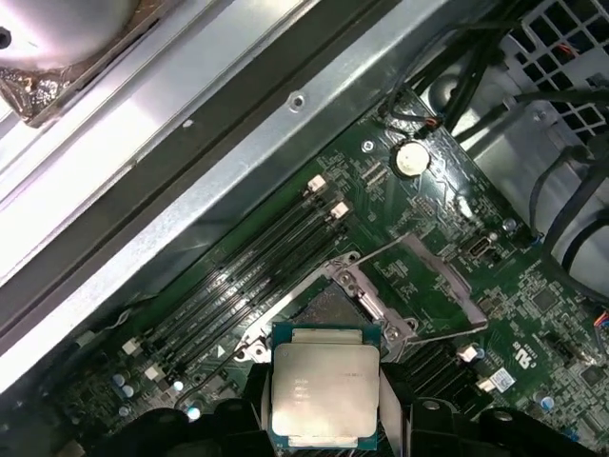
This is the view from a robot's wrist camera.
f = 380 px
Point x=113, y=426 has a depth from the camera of 246 millimeters.
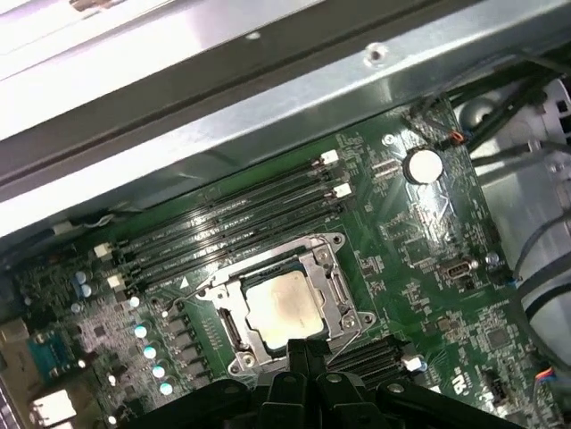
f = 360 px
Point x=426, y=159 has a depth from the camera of 217 millimeters.
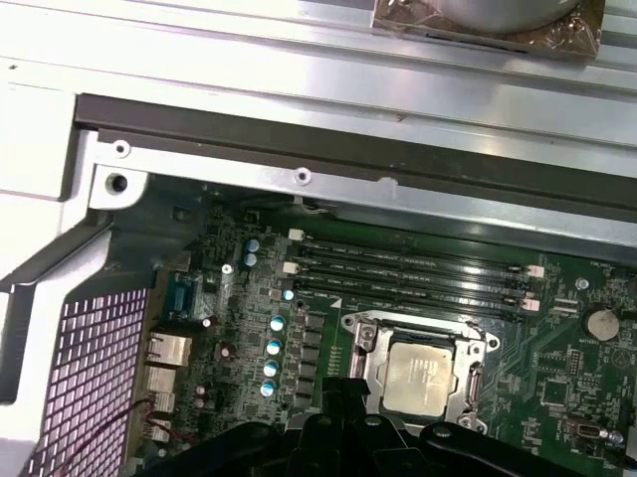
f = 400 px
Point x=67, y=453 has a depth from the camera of 162 millimeters.
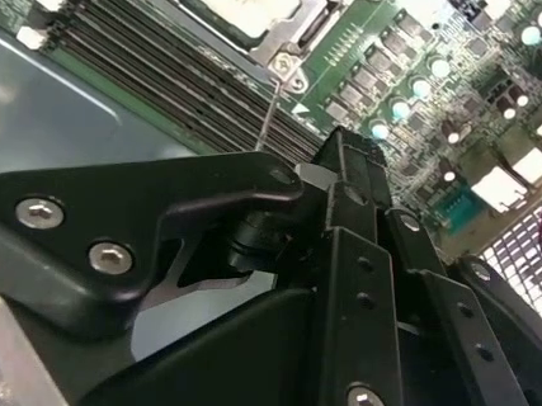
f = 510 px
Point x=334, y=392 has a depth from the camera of 65 millimeters.
